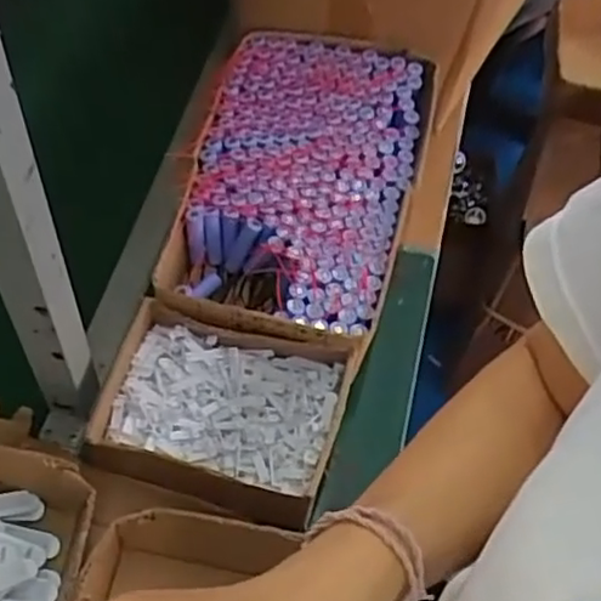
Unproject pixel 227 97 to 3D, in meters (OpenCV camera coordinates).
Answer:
(-0.085, -0.227, 0.911)

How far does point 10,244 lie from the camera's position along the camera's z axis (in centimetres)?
53.6

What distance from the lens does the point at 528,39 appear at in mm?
1962

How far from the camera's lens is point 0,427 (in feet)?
2.358

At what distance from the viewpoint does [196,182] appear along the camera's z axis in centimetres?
83.4

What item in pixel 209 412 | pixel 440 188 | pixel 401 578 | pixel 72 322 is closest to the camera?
pixel 401 578

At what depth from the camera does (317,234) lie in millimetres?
813

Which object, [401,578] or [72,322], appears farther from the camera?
[72,322]

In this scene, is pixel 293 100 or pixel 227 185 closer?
pixel 227 185

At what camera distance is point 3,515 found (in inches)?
23.79

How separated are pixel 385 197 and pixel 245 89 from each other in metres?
0.217

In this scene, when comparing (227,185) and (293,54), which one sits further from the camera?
(293,54)

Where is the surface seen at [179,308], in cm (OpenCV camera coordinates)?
(-11.7, 0.9, 73.8)

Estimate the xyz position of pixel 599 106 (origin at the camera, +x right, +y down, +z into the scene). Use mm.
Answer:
(487, -312, 1381)

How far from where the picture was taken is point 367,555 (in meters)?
0.295

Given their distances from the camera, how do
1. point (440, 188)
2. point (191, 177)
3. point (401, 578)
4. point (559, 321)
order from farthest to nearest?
point (440, 188), point (191, 177), point (559, 321), point (401, 578)

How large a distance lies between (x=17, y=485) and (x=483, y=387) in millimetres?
410

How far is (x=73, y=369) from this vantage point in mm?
659

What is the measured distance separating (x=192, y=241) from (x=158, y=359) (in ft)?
0.473

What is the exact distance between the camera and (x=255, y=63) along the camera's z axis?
3.123 feet

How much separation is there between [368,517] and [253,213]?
54.5 centimetres

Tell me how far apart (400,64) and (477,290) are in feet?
3.712

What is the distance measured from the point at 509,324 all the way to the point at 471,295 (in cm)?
51.7
